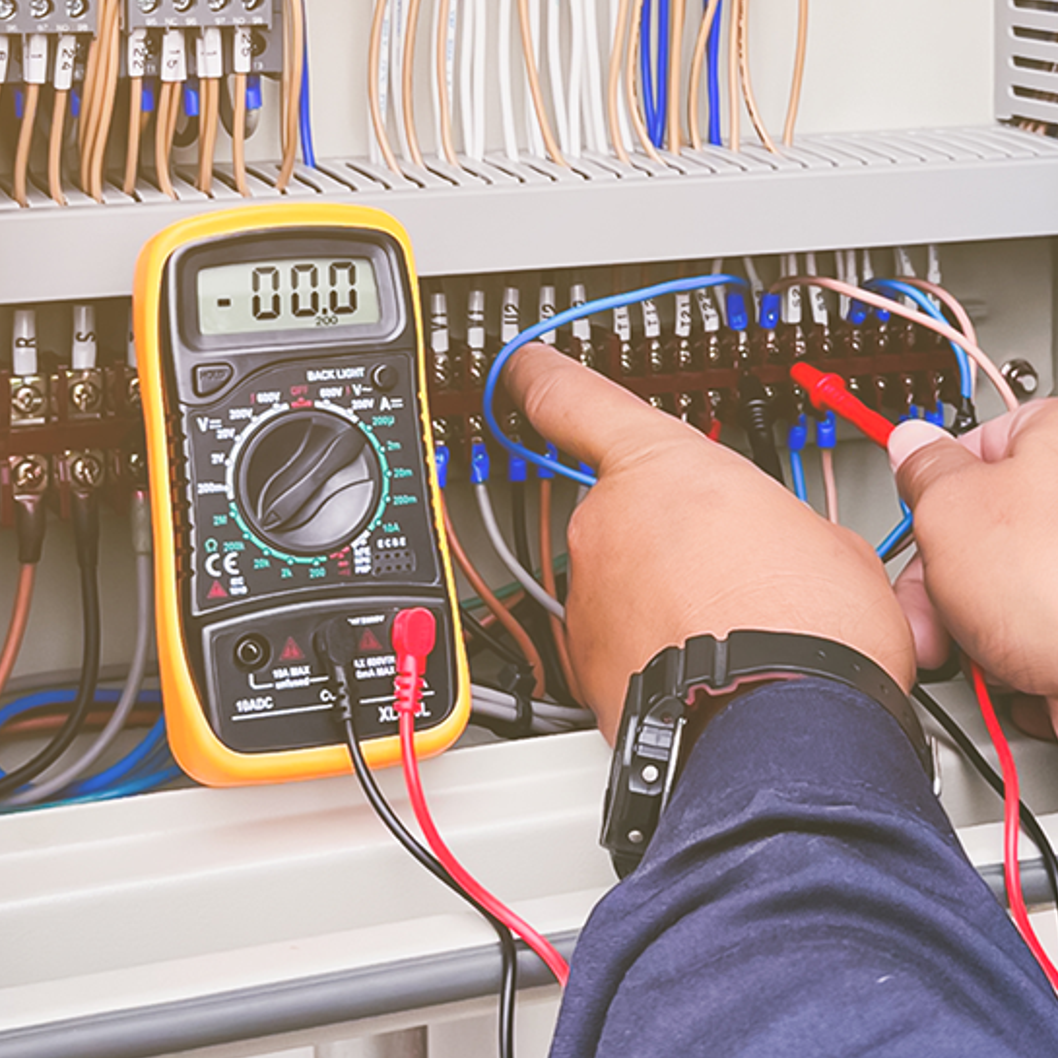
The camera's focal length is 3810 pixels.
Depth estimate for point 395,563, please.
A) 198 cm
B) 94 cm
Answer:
B)
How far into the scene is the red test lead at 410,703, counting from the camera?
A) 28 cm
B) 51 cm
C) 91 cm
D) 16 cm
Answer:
C)
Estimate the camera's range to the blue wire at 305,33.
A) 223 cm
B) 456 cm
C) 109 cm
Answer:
C)
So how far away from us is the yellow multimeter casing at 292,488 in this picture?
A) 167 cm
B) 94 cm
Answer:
B)
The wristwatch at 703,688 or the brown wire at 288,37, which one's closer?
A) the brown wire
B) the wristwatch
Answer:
B)
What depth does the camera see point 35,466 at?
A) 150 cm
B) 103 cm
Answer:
B)
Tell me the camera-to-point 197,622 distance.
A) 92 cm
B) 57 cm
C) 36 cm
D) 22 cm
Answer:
A)
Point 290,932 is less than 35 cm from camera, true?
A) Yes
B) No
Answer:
B)
